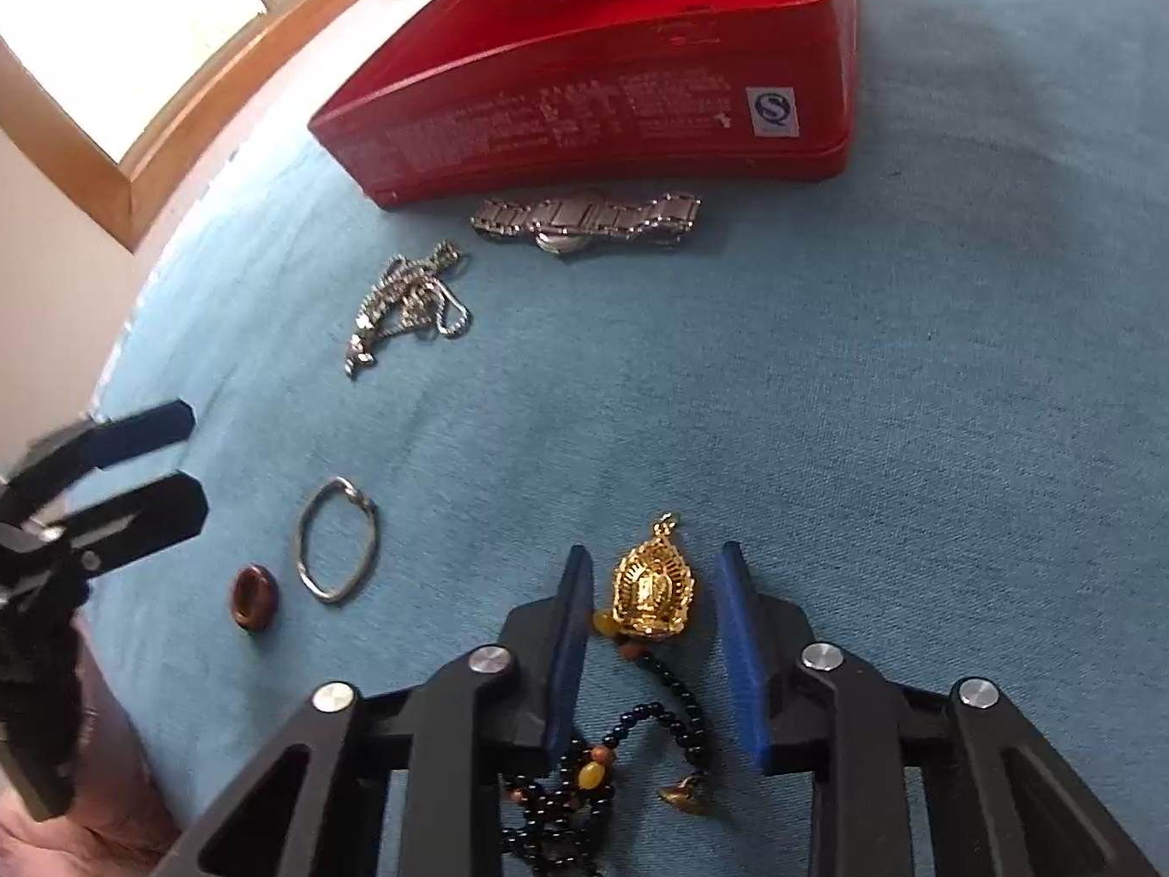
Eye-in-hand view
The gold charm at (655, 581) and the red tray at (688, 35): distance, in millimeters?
Roughly 151 millimeters in a straight line.
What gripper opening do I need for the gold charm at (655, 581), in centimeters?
Best guess: 1.9 centimeters.
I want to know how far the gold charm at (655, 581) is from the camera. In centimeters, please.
I'd estimate 12.3 centimeters.
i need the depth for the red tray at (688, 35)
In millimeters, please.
The red tray at (688, 35) sits about 123 millimeters away.
